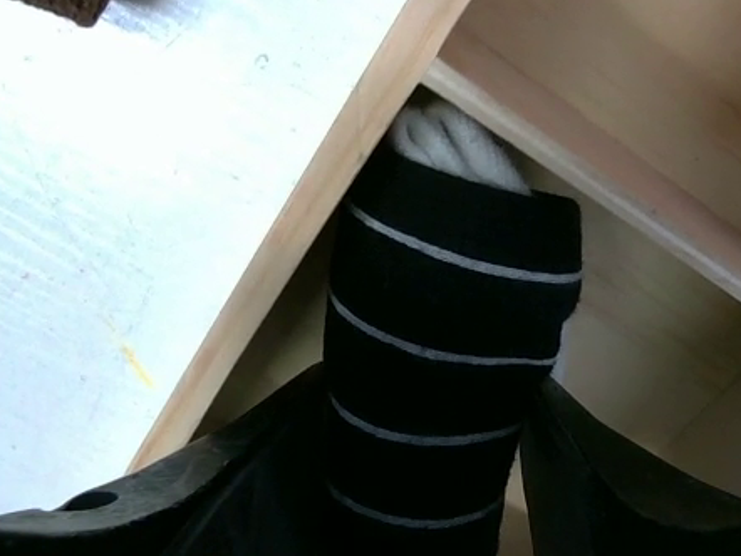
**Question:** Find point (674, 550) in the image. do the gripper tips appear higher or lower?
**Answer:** higher

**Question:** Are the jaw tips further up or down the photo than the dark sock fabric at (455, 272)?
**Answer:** down

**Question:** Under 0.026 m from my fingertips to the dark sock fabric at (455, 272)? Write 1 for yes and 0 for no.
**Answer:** 0

